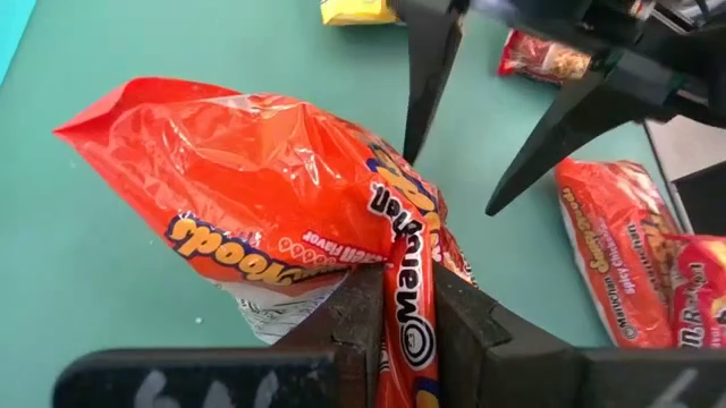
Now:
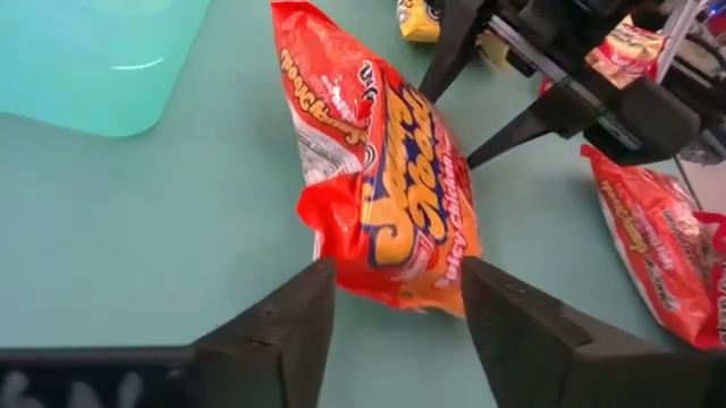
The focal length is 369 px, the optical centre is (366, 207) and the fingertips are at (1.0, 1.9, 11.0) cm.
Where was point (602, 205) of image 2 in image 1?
[564, 214]
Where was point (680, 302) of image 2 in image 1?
[639, 330]
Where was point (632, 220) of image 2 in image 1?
[594, 235]
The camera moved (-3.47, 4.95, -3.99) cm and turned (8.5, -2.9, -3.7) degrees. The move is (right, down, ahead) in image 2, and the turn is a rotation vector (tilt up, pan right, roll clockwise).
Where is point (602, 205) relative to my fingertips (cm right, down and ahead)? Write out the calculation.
Match in image 1: (564, 214)
Lens distortion: small
Corrected for the turn = (564, 214) rotated by (-8.5, 2.9, 3.7) degrees = (590, 284)
Disparity in y = 284 − 205 = 79 px
Pixels from centre = 284 − 207 = 77 px
Depth = (focal length × move down − pixels from centre × move ahead) ÷ disparity = (369 × 4.95 − 77 × (-3.99)) ÷ 79 = (1826.55 − (-307.23)) ÷ 79 = 2133.78 ÷ 79 = 27.0 cm
Right of the camera ≈ 17.5 cm
Down from the camera ≈ -0.1 cm
Offset = (right, down, depth) − fingertips = (17.5, -0.1, 27.0) − (1.0, 1.9, 11.0) = (16.5, -2.0, 16.0) cm
Between the fingers? no
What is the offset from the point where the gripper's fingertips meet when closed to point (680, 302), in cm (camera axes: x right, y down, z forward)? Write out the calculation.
Match in image 1: (639, 330)
Lens distortion: small
Corrected for the turn = (639, 330) rotated by (-8.5, 2.9, 3.7) degrees = (678, 422)
Disparity in y = 422 − 302 = 120 px
Pixels from centre = 422 − 207 = 215 px
Depth = (focal length × move down − pixels from centre × move ahead) ÷ disparity = (369 × 4.95 − 215 × (-3.99)) ÷ 120 = (1826.55 − (-857.85)) ÷ 120 = 2684.4 ÷ 120 = 22.4 cm
Right of the camera ≈ 19.3 cm
Down from the camera ≈ 5.8 cm
Offset = (right, down, depth) − fingertips = (19.3, 5.8, 22.4) − (1.0, 1.9, 11.0) = (18.3, 3.9, 11.4) cm
Between the fingers? no
